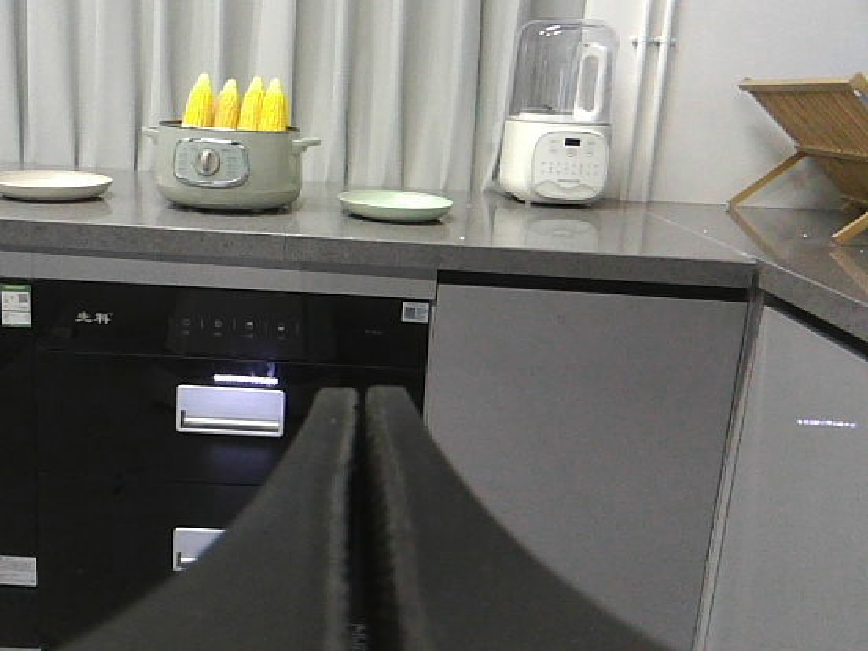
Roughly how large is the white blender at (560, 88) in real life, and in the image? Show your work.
True size ≈ 36.3 cm
Opposite edges: (550, 203), (567, 18)
Apparent size = √((567 − 550)² + (203 − 18)²) = 186 px
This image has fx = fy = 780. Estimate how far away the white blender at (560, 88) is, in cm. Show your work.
Depth = focal length × true size ÷ apparent size = 780 × 36.3 ÷ 186 = 152.2 cm
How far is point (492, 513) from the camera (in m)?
1.229
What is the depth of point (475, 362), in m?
1.174
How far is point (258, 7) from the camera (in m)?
1.672
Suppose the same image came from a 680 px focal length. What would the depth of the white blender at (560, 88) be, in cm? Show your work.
Depth = focal length × true size ÷ apparent size = 680 × 36.3 ÷ 186 = 132.7 cm
